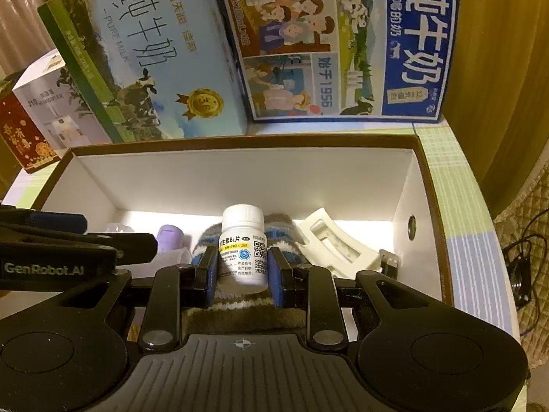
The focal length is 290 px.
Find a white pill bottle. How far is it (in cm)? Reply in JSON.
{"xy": [242, 240], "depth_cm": 13.8}
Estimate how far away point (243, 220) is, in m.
0.145
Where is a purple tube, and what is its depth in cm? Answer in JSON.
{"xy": [168, 236], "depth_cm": 29.1}
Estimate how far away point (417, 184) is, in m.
0.190
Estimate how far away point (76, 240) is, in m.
0.120
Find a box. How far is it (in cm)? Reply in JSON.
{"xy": [339, 36], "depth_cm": 29.6}
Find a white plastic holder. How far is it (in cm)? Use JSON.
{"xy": [330, 249], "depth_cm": 23.5}
